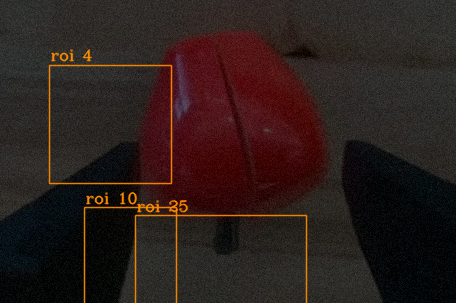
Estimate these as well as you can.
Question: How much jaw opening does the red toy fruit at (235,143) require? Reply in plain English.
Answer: roughly 0.054 m

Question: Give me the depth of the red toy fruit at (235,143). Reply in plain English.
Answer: It's 0.119 m away.

